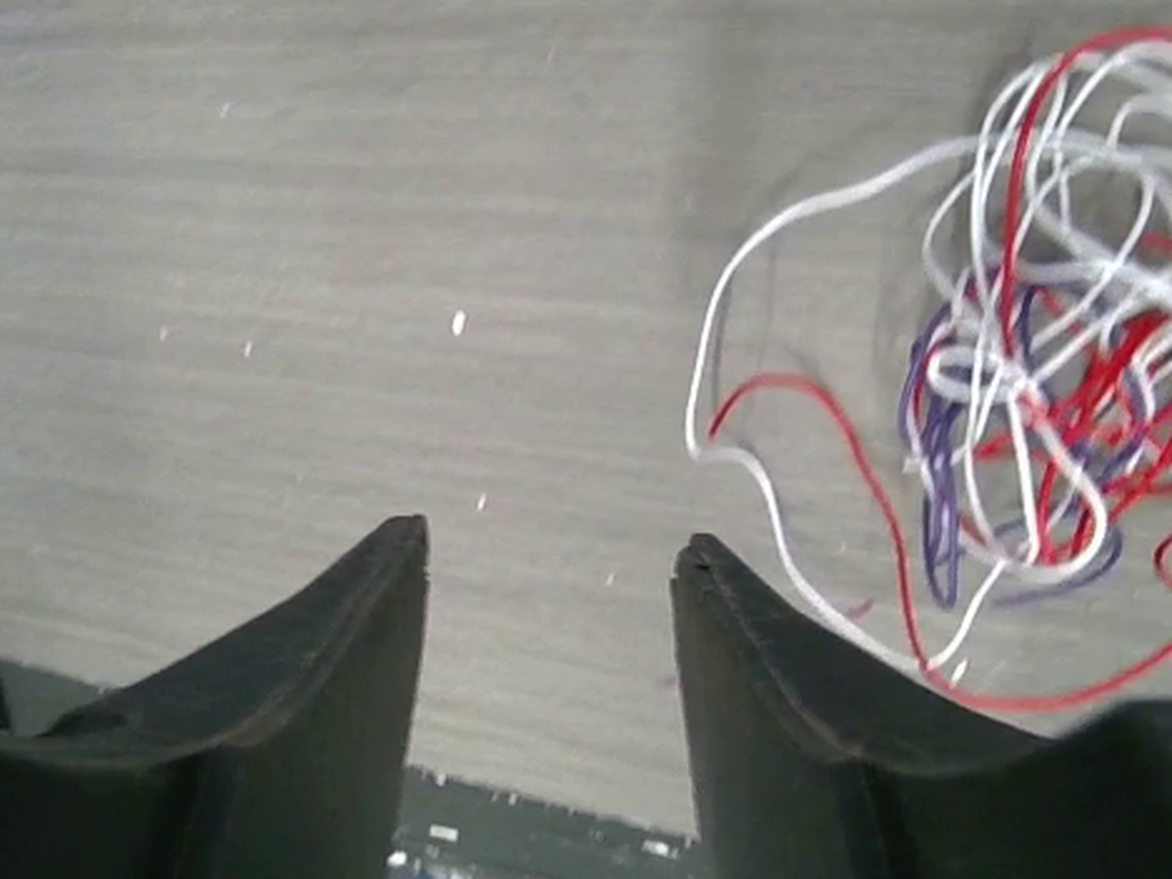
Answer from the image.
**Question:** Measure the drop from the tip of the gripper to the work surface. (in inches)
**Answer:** about 5.6 inches

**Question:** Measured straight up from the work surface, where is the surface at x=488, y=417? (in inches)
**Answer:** about 0.0 inches

